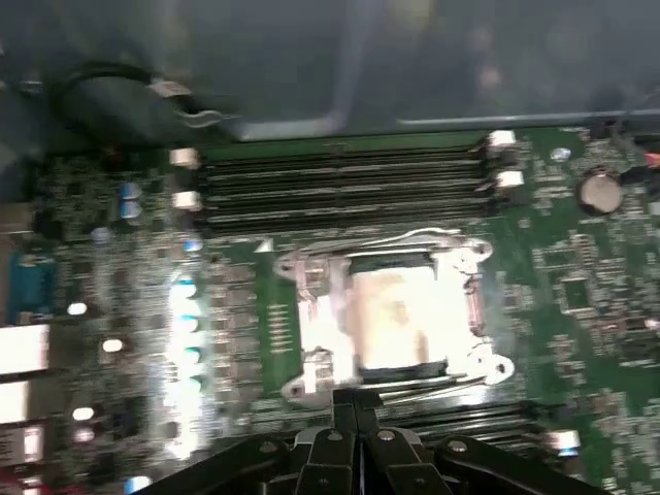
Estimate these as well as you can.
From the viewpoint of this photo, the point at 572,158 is 21 cm away.
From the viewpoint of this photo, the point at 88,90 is 15 cm away.
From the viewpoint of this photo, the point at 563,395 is 19 cm away.
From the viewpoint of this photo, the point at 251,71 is 16 cm away.
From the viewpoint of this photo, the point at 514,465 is 10 cm away.
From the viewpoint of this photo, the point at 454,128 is 21 cm away.
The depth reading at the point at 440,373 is 18 cm.
